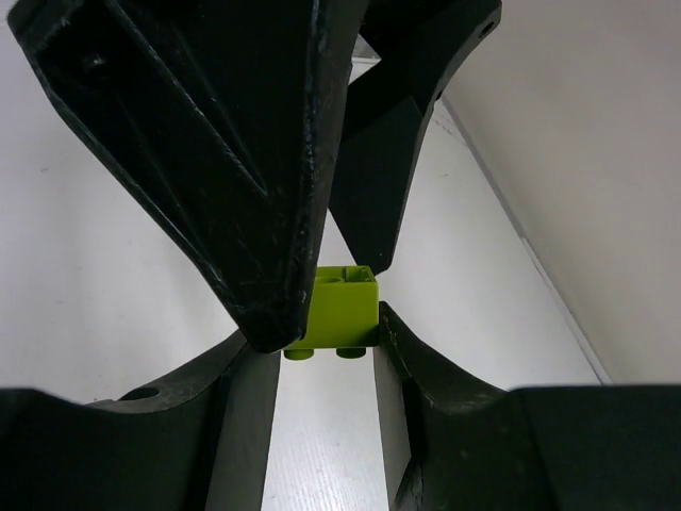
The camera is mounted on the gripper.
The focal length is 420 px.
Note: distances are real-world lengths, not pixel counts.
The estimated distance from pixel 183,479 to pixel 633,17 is 53.7 centimeters.
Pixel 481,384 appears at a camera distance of 7.8 centimeters.
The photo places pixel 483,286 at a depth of 47.7 centimeters.
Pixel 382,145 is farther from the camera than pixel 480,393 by 10.5 centimeters.
